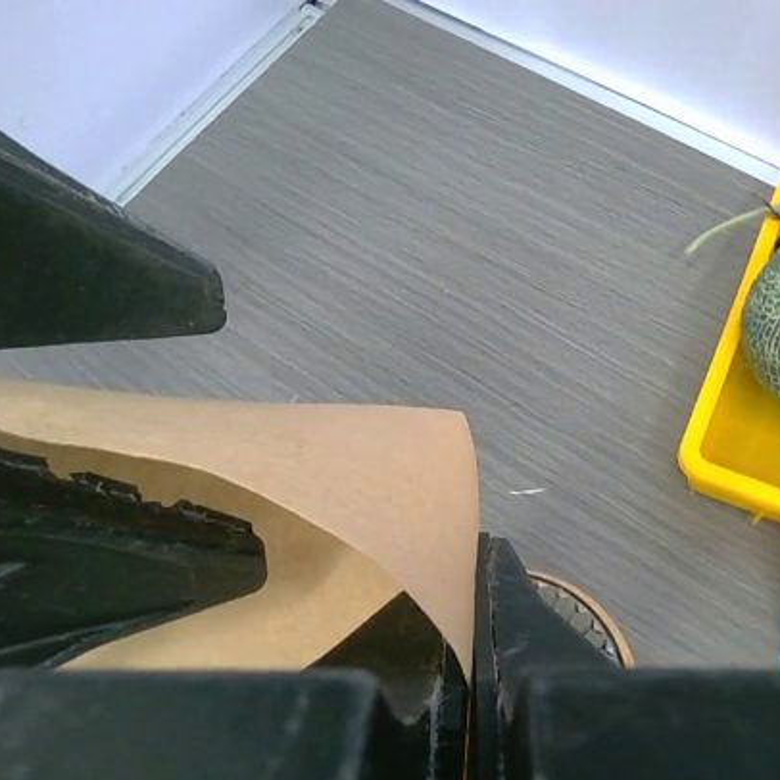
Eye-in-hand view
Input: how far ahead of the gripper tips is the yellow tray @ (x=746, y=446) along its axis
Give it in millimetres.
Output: 262 mm
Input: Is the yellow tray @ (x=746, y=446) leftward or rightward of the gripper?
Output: Right
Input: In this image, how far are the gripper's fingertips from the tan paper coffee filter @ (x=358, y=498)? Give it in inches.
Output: 1.5 in
